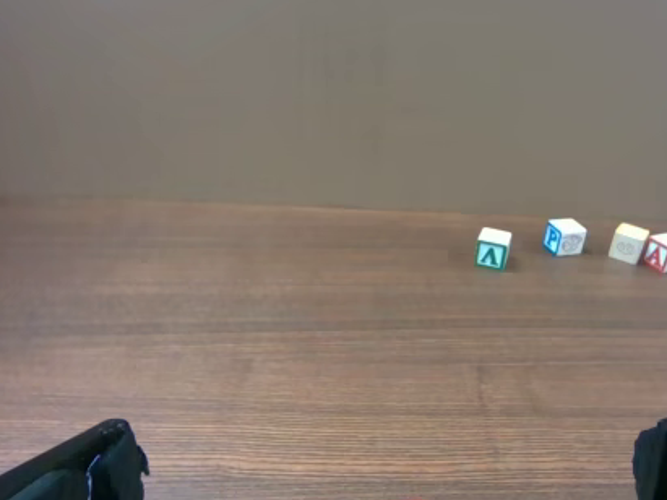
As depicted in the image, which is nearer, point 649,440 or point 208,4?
point 649,440

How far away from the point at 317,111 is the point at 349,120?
0.035 meters

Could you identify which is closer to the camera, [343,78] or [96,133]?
[343,78]

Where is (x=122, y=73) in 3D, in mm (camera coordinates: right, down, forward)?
(-208, -176, 558)

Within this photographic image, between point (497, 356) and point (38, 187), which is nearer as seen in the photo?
point (497, 356)

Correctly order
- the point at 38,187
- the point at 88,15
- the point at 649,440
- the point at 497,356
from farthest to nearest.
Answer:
the point at 38,187, the point at 88,15, the point at 497,356, the point at 649,440

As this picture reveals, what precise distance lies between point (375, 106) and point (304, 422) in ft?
1.155

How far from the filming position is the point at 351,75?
0.546 meters

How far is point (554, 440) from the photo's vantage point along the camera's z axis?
1.019ft

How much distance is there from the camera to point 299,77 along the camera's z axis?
21.66 inches

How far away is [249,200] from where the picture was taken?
61.5 centimetres

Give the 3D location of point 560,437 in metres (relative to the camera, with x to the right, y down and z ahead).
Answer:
(0.142, 0.117, 0.312)

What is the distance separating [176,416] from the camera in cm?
33.5

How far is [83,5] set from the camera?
1.736ft

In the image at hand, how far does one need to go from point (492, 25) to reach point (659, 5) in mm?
170

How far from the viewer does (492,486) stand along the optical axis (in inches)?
11.15

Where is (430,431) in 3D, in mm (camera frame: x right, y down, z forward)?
(61, 112, 320)

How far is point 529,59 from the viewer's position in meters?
0.527

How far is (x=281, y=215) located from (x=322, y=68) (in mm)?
161

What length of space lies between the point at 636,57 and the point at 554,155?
0.419ft

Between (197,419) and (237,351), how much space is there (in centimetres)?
6.6

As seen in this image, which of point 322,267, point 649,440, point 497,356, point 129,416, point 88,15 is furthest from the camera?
point 88,15

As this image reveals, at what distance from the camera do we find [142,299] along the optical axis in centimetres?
44.9
